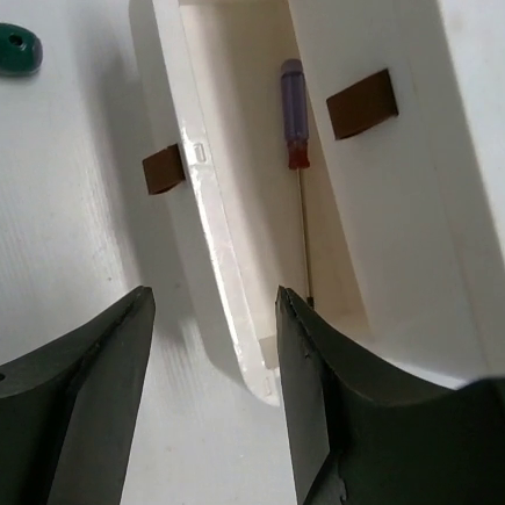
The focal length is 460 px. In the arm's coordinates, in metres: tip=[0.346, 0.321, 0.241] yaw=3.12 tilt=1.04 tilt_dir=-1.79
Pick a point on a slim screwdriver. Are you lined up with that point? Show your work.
Slim screwdriver: at (291, 79)
Going straight down, the gripper lands at: (134, 300)
Gap right in the picture ≈ 0.087 m
Gap up in the picture ≈ 0.148 m
Picture right, in the arm's axes = (cos(yaw), sin(yaw)) = (cos(3.12), sin(3.12)) = (-1.000, 0.022)
Picture up, in the arm's axes = (-sin(yaw), cos(yaw)) = (-0.022, -1.000)
Move = gap right × picture right + gap up × picture up = 0.087 × (-1.000, 0.022) + 0.148 × (-0.022, -1.000) = (-0.090, -0.146) m
Target = tip + move = (0.346, 0.321) + (-0.090, -0.146) = (0.256, 0.175) m
Distance to move = √((-0.090)² + (-0.146)²) = 0.172 m
Lined up (within 0.02 m)? 0.172 ≥ 0.02, so no
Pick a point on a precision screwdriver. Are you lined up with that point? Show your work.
Precision screwdriver: at (5, 49)
Going straight down, the gripper lands at: (134, 300)
Gap right in the picture ≈ -0.100 m
Gap up in the picture ≈ 0.173 m
Picture right, in the arm's axes = (cos(yaw), sin(yaw)) = (cos(3.12), sin(3.12)) = (-1.000, 0.022)
Picture up, in the arm's axes = (-sin(yaw), cos(yaw)) = (-0.022, -1.000)
Move = gap right × picture right + gap up × picture up = -0.100 × (-1.000, 0.022) + 0.173 × (-0.022, -1.000) = (0.096, -0.175) m
Target = tip + move = (0.346, 0.321) + (0.096, -0.175) = (0.442, 0.146) m
Distance to move = √(0.096² + (-0.175)²) = 0.200 m
Lined up (within 0.02 m)? 0.200 ≥ 0.02, so no
